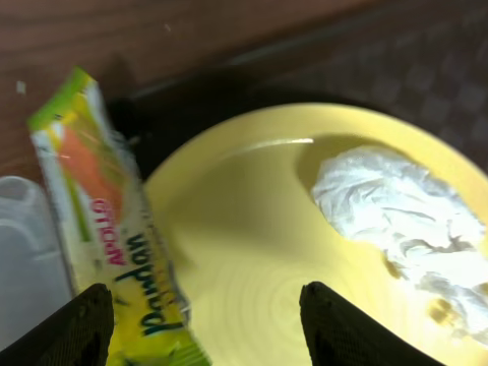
**With pixel x growing to the right, is the gripper's x-coordinate larger or smaller than the white tissue's in the camera image?**
Smaller.

**To approach the white tissue, should a gripper at the image's centre head left or right in the picture?**
Right.

